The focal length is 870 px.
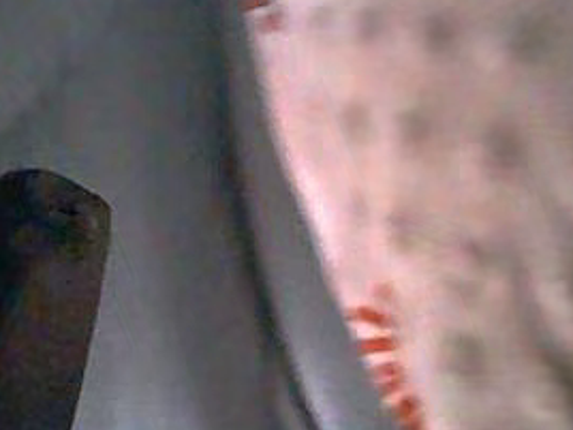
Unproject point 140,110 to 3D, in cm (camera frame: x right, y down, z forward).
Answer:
(-5.6, -4.1, 34.3)

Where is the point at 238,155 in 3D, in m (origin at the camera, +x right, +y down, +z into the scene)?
(-0.016, -0.020, 0.294)

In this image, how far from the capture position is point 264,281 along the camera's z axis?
271 millimetres

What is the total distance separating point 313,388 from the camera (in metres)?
0.253

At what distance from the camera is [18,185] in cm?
9.7

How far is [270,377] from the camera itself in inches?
10.42

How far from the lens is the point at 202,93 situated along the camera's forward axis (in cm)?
32.2

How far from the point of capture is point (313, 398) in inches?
9.99

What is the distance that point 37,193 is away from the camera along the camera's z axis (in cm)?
9.5

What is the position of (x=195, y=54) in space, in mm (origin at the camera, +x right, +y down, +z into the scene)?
(-34, -61, 335)

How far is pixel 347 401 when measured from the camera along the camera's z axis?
0.806ft

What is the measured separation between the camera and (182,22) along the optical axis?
1.154ft
